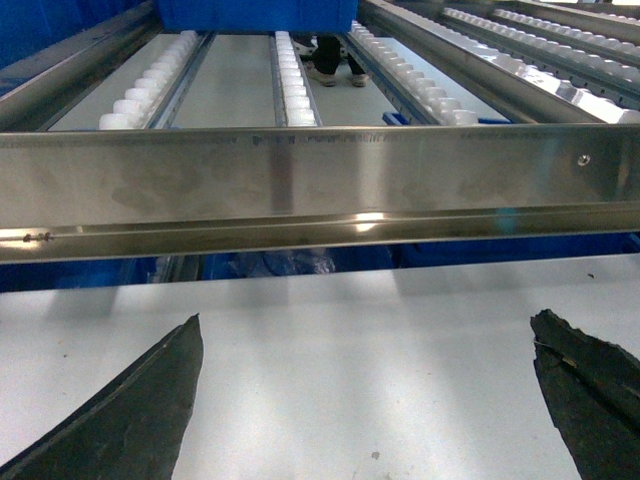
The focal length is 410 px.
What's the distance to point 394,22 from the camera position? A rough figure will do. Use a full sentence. Point 394,22 appears at a camera distance of 30 inches.
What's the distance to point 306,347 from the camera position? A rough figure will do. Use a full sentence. Point 306,347 appears at a camera distance of 13 inches.
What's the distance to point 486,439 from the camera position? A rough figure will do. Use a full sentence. Point 486,439 appears at a camera distance of 11 inches.
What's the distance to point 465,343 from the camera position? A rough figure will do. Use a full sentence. Point 465,343 appears at a camera distance of 14 inches.
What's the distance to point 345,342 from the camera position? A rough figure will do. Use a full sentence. Point 345,342 appears at a camera distance of 14 inches.
